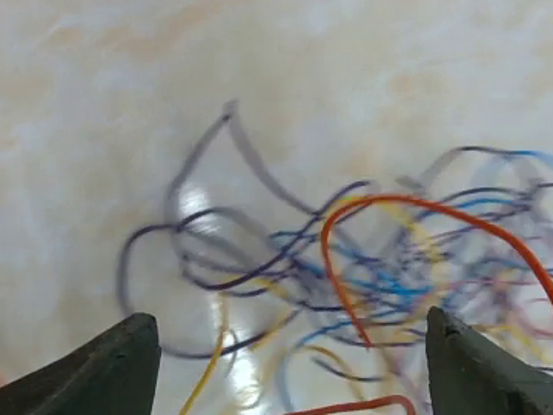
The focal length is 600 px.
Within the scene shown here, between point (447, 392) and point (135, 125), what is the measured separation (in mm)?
160

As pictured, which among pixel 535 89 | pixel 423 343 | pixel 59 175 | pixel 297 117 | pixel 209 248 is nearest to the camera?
pixel 59 175

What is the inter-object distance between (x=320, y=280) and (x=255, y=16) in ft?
0.39

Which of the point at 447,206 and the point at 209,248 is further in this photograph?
the point at 447,206

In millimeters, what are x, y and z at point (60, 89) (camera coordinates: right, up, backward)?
(-79, 43, -224)

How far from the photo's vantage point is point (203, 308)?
24.2 centimetres

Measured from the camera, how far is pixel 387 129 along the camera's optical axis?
0.971 feet

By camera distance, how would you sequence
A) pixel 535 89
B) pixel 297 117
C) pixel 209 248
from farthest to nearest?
1. pixel 535 89
2. pixel 297 117
3. pixel 209 248

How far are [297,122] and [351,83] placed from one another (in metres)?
0.04

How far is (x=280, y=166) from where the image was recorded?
10.43 inches

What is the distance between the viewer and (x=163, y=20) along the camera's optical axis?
245 mm

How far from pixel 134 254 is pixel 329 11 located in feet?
0.48

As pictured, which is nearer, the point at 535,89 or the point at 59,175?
the point at 59,175

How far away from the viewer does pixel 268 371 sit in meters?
0.25

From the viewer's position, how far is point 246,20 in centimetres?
26.4

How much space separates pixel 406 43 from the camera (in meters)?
0.31

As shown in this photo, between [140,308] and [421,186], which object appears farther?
[421,186]

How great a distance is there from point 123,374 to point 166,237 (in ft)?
0.40

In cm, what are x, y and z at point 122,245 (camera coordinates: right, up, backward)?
(-5.9, -1.5, -22.9)

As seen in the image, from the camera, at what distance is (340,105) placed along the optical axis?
284 millimetres

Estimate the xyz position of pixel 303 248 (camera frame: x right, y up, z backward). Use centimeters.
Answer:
(1.2, -1.8, -26.7)

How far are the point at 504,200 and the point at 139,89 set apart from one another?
0.681 feet

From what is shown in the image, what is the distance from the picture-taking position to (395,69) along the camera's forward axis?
301mm
